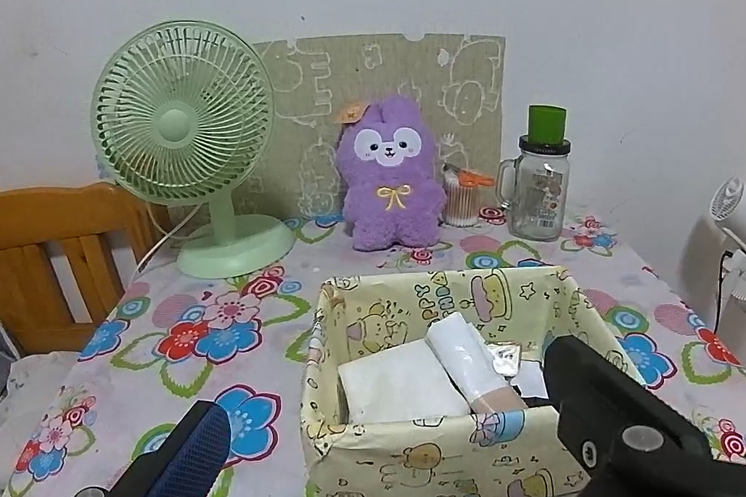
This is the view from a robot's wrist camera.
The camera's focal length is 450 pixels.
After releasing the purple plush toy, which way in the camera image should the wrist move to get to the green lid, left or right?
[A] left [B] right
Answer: B
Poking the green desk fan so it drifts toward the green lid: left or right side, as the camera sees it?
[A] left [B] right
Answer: A
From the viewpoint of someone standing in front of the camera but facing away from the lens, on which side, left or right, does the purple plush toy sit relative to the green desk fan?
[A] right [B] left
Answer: A
